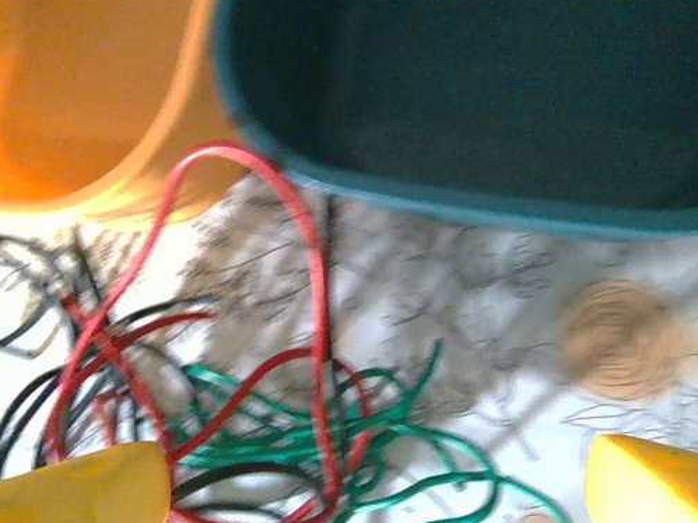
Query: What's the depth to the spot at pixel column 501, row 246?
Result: I'd say 0.186 metres.
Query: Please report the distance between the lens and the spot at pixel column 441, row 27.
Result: The depth is 0.202 metres.
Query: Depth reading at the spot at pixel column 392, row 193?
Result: It's 0.130 metres away.
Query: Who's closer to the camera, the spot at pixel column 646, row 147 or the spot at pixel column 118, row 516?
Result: The spot at pixel column 118, row 516 is nearer the lens.
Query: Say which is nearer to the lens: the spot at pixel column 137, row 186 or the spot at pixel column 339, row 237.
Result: The spot at pixel column 137, row 186, it seems.
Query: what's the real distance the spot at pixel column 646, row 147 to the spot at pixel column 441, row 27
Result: 0.085 metres
